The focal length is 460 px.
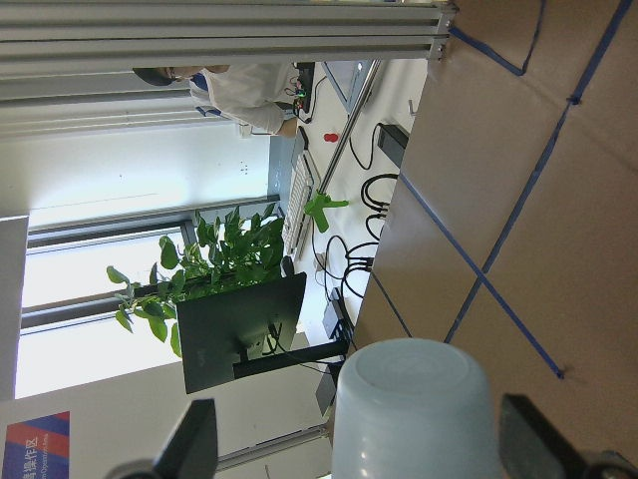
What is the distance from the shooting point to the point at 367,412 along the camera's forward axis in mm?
156

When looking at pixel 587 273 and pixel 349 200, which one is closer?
pixel 587 273

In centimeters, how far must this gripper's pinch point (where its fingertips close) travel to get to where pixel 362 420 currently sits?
0.4

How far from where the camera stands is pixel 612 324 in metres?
0.451

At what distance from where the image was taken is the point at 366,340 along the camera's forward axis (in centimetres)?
103.2

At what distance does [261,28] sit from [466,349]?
1.693 feet

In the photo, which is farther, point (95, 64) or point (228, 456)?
point (228, 456)

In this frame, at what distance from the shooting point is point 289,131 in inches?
68.34

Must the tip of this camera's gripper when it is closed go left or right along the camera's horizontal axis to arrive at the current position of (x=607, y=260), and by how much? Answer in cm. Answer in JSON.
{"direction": "right", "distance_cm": 26.2}

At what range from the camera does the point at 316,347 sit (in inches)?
51.62

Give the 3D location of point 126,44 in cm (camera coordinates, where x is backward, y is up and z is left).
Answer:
(-46.7, 19.5, 20.2)

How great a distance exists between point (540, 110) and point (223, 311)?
0.850 m

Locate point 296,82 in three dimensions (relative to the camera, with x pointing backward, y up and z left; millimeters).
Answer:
(-1316, 441, 80)

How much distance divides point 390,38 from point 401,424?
0.517m

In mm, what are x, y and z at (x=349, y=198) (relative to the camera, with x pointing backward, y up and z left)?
(-1151, 96, -62)

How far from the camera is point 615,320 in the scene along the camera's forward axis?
447mm

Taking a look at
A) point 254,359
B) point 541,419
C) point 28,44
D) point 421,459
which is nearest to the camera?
point 541,419

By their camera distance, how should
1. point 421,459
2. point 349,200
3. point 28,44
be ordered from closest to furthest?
1. point 421,459
2. point 28,44
3. point 349,200

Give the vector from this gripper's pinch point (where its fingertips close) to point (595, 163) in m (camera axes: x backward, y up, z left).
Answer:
(-0.278, 0.130, -0.247)

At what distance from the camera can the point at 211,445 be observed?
139 mm

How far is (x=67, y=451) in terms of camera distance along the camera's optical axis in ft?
7.520

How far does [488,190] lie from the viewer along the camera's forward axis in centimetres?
58.3

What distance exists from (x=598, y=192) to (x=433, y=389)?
0.377 metres

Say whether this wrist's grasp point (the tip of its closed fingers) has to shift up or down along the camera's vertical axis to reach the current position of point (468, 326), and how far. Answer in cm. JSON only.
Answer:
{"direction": "down", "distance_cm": 7.1}

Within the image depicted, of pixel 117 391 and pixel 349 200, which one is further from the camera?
pixel 117 391

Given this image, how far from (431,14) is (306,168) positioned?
31.76 inches

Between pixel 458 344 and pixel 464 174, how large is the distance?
26.1cm
